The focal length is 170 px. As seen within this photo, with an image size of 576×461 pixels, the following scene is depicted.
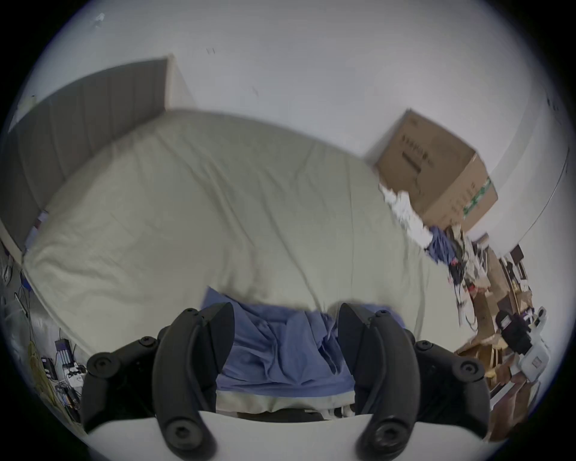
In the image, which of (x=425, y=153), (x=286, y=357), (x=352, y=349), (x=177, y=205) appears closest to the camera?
(x=352, y=349)

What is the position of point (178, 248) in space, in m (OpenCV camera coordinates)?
(-0.216, 0.034, 0.291)

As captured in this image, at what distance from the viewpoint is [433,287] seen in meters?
0.477

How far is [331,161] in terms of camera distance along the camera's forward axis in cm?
80.0

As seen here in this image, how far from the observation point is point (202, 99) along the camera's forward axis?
2.491 feet

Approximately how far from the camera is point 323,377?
0.212 m

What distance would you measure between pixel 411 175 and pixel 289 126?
2.537 ft

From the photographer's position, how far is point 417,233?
0.611 metres

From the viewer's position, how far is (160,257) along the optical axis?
0.266 meters

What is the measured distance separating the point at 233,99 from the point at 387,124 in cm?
98.7

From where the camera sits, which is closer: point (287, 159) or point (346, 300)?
point (346, 300)

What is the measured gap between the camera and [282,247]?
0.373 m

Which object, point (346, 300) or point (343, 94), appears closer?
point (346, 300)

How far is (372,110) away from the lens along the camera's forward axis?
804mm

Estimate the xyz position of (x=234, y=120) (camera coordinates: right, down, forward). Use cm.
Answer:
(-30.5, -62.9, 80.9)

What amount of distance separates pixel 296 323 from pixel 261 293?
0.084 meters

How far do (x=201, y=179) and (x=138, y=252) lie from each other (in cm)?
26.2

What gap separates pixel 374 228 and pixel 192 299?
57.2 cm

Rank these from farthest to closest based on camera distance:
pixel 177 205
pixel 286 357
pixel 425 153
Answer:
1. pixel 425 153
2. pixel 177 205
3. pixel 286 357

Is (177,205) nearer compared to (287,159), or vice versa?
(177,205)

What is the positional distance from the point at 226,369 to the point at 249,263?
200mm

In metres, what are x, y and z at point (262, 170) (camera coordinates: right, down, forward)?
(-0.087, -0.200, 0.538)

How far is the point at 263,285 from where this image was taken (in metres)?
0.306
